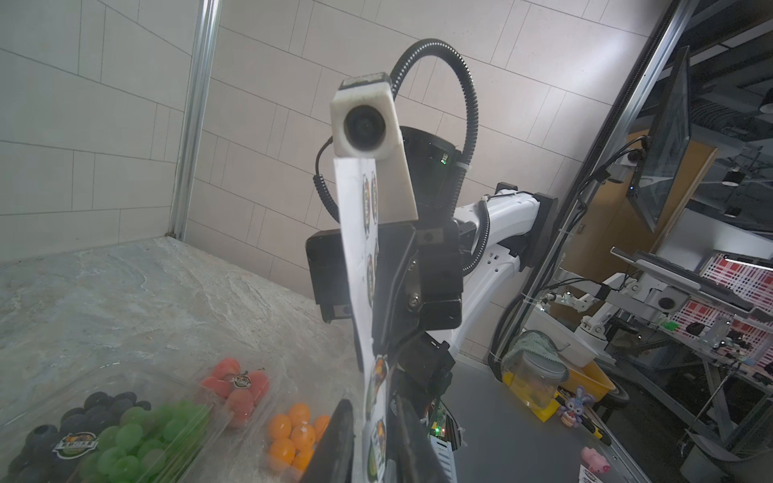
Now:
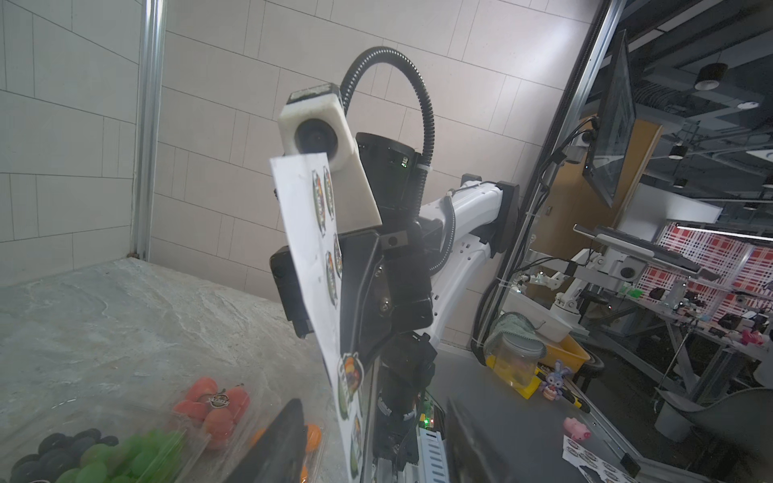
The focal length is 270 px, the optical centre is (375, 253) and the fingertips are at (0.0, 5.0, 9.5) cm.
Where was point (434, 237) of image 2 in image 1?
[467, 239]
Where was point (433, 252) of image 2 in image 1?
[465, 254]
